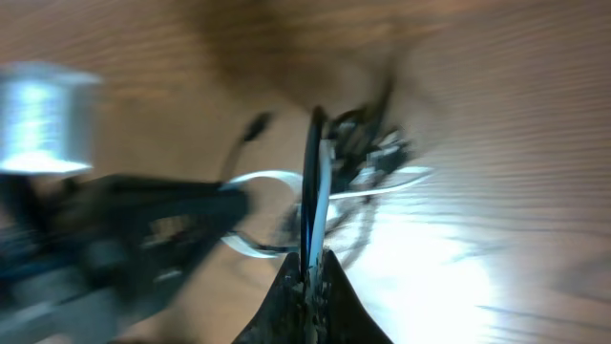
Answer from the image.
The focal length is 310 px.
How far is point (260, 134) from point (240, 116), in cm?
2.9 cm.

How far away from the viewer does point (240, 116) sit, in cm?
32.3 cm.

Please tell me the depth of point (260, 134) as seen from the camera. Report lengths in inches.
12.6 in.

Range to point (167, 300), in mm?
164 mm.

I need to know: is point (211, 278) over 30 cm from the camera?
Yep.

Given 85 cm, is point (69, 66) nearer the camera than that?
Yep.

